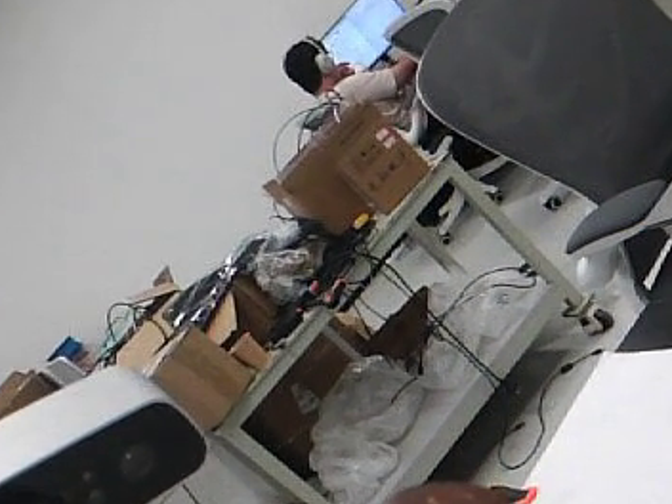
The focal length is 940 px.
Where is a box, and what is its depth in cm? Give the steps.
Pixel: (197, 375)
Edge pixels: (163, 348), (233, 404)
Size in the image = sqrt((233 - 163)^2 + (404 - 348)^2) = 90 px
True size ≈ 21.2 cm
Distance = focal length * true size / size in the image = 940 * 21.2 / 90 = 221.4 cm
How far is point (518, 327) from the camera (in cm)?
281.0
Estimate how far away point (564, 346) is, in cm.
287.9
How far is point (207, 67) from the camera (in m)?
3.732
